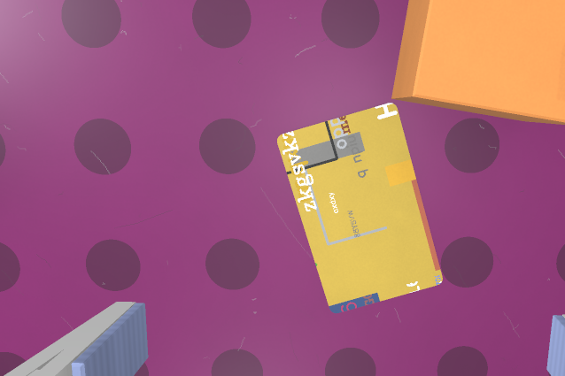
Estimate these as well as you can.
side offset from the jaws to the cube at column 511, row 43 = Right: 5 cm
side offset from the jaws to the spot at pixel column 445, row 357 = Right: 4 cm
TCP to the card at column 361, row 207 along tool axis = 11 cm
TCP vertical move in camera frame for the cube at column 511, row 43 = Up
